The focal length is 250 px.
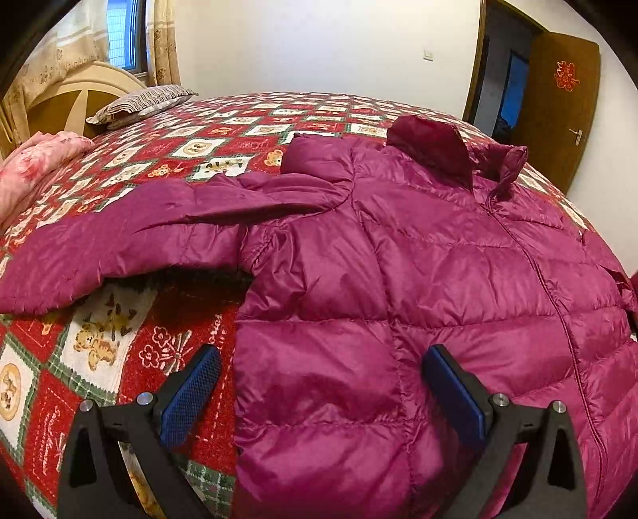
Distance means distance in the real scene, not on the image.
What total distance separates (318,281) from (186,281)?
0.287ft

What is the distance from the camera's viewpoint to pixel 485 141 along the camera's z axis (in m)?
0.554

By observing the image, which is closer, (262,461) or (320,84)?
(262,461)

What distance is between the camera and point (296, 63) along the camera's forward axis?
1.393m

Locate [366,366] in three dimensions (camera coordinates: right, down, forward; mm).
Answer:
(17, 35, 88)

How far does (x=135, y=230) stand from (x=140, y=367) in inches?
2.79

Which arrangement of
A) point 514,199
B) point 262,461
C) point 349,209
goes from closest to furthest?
point 262,461 < point 349,209 < point 514,199

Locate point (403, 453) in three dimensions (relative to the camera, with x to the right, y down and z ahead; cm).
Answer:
(3.0, 6.5, 6.9)

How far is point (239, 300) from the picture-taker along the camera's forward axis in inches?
5.10

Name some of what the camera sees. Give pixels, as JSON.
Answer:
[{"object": "striped pillow", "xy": [140, 104]}]

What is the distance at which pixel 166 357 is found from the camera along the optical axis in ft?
0.331

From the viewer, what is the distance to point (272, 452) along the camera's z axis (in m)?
0.065

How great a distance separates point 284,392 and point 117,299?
13.1cm

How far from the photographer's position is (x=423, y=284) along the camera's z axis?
11.8 cm

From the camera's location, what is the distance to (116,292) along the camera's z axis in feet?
0.408

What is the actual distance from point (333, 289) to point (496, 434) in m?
0.082

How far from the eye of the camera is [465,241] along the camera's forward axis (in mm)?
153

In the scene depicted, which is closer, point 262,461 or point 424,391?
point 262,461
